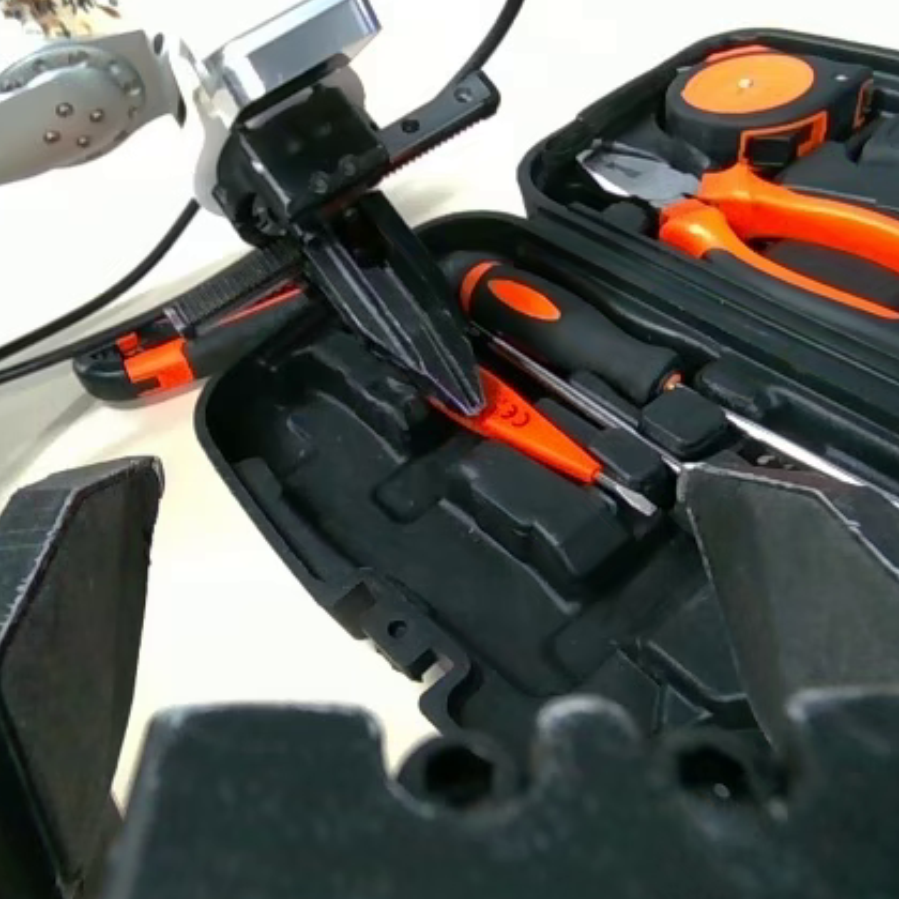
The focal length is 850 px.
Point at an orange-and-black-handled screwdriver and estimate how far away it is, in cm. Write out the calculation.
Position in the image: (516, 305)
Opposite edges: (541, 358), (575, 294)
Apparent size = √((575 - 541)² + (358 - 294)²) = 72 px
True size ≈ 2.3 cm
Depth = focal length × true size / apparent size = 850 × 2.3 / 72 = 27.2 cm
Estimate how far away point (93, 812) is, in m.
0.070
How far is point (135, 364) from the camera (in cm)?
31.2
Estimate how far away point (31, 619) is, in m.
0.064
